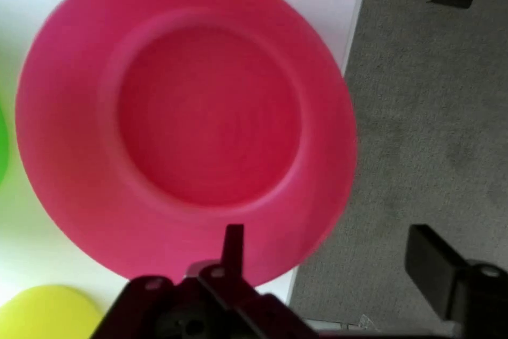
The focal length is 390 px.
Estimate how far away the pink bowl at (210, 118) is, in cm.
16.9
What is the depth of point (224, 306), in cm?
10.2
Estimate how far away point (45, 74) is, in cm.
16.6
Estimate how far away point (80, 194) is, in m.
0.182
